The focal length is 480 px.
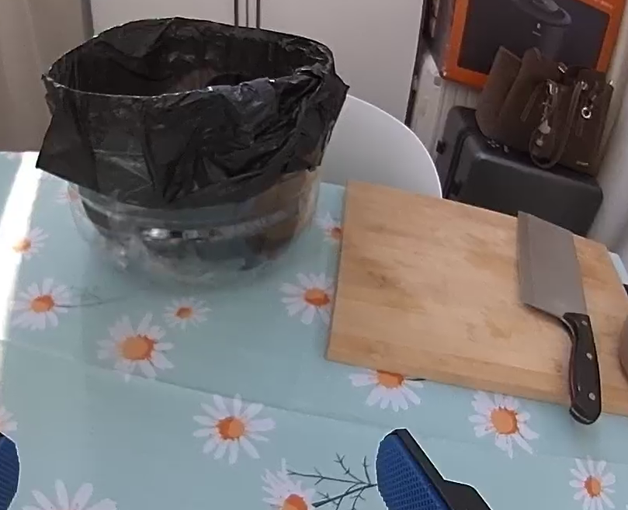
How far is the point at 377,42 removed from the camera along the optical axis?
1.301 metres

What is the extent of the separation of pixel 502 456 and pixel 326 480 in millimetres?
143

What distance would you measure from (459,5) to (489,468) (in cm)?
99.9

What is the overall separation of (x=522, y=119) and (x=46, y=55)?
1.191 metres

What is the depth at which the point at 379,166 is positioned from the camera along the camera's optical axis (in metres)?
0.605

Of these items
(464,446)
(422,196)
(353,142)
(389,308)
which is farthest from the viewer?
(353,142)

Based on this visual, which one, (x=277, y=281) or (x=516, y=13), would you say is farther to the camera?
(x=516, y=13)

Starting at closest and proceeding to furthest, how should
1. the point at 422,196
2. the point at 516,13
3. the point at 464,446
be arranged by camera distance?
the point at 464,446, the point at 422,196, the point at 516,13

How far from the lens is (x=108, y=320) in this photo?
368mm

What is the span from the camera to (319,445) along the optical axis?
1.035ft

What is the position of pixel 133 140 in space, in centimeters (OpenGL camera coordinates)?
(-11.0, 7.5, -28.0)

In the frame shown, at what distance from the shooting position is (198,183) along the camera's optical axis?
30.4cm

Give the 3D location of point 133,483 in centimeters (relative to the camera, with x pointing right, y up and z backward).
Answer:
(-11.2, -14.9, -26.8)

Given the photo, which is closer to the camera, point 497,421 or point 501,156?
point 497,421

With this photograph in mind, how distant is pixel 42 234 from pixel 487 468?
47.3 cm

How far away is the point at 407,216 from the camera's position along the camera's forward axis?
51.2 cm

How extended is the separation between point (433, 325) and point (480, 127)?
77.9 cm

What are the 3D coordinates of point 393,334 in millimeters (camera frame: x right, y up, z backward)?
(66, -62, -382)

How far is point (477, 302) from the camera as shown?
0.426m

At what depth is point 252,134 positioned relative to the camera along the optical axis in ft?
0.909

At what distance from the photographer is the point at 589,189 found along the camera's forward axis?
96.1 centimetres

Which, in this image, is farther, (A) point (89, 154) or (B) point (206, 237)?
(B) point (206, 237)

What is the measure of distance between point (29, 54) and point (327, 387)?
115.0cm
